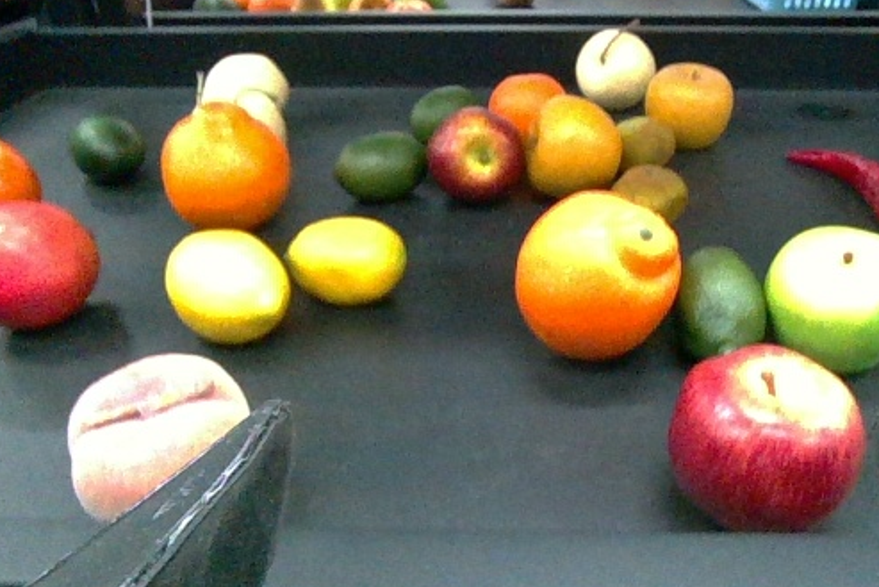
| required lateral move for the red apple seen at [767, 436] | right |
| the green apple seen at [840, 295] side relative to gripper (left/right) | right |
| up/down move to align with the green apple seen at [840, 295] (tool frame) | 13.7 cm down |
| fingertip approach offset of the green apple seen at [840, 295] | 25.5 cm |
